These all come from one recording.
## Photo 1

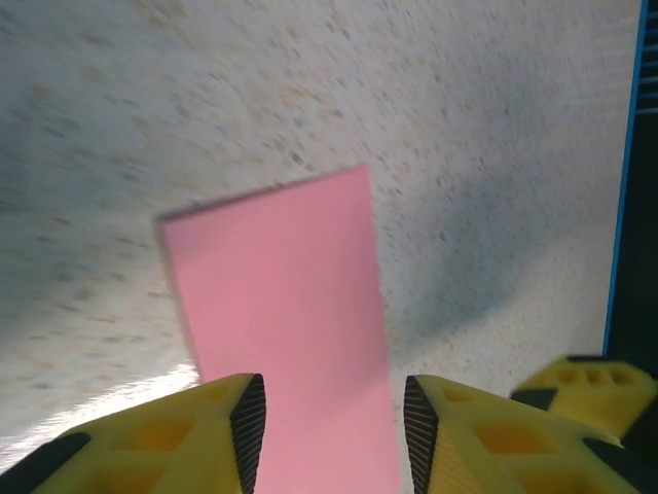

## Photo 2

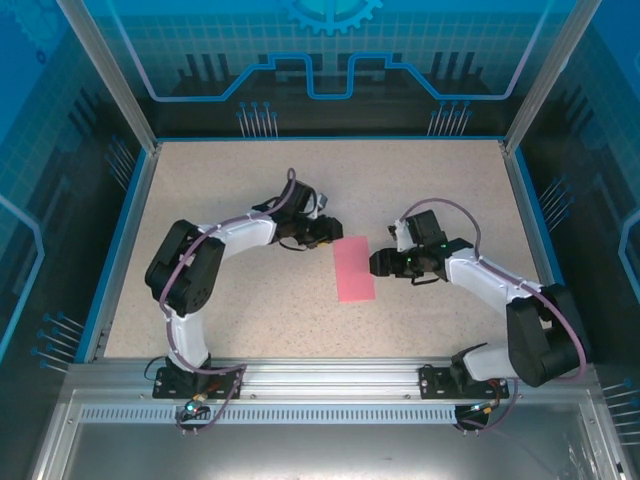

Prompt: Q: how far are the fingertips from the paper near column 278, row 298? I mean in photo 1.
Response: It measures 68mm.

